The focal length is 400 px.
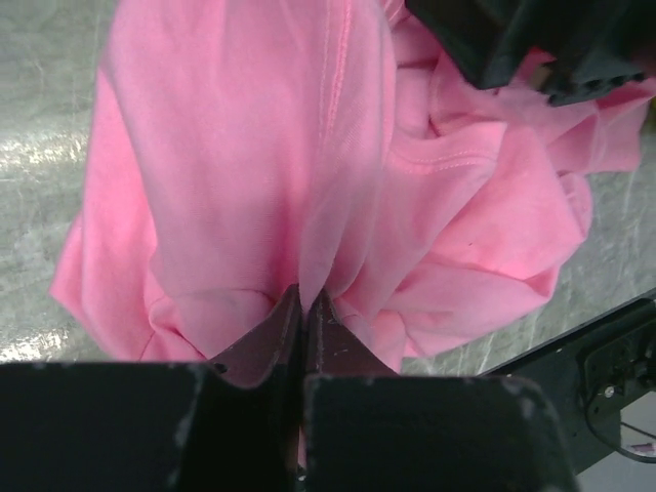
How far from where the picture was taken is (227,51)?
170 mm

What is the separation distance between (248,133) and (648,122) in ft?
1.213

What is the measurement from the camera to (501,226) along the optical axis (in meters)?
0.211

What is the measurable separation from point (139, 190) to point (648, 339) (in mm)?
431

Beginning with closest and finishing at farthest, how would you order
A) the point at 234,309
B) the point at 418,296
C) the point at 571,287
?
the point at 234,309 < the point at 418,296 < the point at 571,287

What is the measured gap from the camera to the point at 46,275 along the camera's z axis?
0.595ft

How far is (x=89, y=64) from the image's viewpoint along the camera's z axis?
180mm

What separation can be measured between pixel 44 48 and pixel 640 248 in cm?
46.2

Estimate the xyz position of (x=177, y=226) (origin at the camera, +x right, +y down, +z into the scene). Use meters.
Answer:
(-0.062, -0.009, 0.166)

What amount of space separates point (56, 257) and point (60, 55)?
0.090 meters

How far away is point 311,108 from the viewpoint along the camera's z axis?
0.173 m

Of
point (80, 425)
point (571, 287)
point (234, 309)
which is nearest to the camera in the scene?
point (80, 425)

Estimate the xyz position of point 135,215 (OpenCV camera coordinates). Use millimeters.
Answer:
(-84, -14, 175)

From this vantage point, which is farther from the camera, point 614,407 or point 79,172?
point 614,407

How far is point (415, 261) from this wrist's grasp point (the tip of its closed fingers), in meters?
0.062

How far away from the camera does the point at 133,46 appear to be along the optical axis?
0.524 ft

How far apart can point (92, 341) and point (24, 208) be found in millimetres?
68

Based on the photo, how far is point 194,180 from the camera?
16.6 cm

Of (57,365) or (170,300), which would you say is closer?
(57,365)

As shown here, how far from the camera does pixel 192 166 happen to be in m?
0.166

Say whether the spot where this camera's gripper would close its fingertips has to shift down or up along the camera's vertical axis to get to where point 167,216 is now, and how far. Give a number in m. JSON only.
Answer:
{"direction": "up", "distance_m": 0.031}

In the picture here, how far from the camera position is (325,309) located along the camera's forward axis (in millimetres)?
118

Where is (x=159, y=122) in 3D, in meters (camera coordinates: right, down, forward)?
(-0.068, -0.051, 0.162)

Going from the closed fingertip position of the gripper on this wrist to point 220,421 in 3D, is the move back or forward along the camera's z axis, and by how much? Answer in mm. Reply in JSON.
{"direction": "back", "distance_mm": 107}

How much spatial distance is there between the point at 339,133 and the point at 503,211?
105mm

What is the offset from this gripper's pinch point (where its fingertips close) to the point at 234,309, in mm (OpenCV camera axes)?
(-33, 8, 20)

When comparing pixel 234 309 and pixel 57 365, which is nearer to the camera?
pixel 57 365
